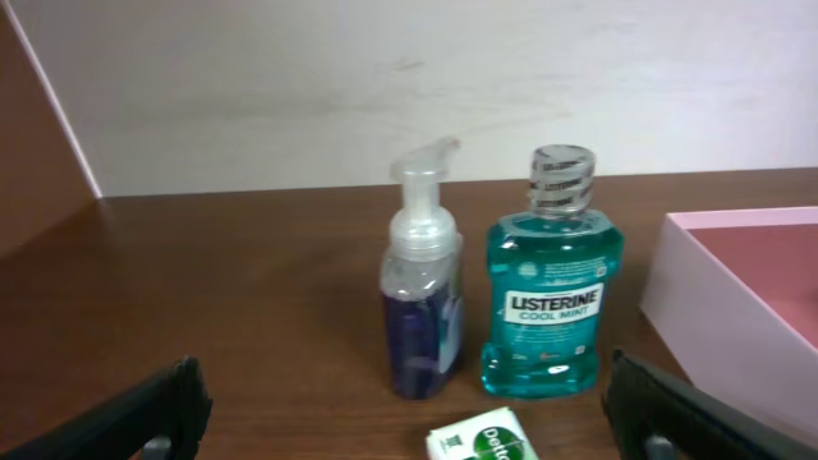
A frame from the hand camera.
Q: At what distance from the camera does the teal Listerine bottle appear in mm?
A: approx. 224 mm
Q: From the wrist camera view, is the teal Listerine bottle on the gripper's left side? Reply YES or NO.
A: NO
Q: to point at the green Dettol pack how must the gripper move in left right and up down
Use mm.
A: 45 mm right, then 139 mm down
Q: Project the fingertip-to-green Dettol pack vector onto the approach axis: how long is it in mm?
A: approx. 89 mm
